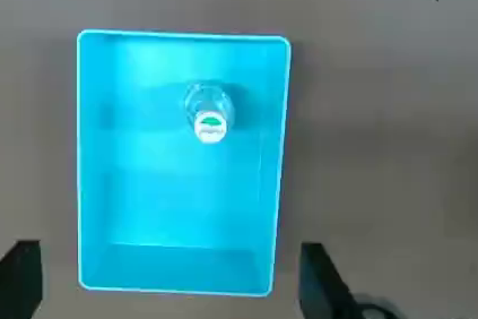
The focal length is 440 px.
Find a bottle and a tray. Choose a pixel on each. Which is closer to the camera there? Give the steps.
Bottle: pixel (208, 113), depth ≈ 43.1 cm
Tray: pixel (128, 201), depth ≈ 63.2 cm
Depths: 43.1 < 63.2
Answer: bottle
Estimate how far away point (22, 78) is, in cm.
60.4
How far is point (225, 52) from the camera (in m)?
0.59
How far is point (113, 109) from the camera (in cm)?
60.9
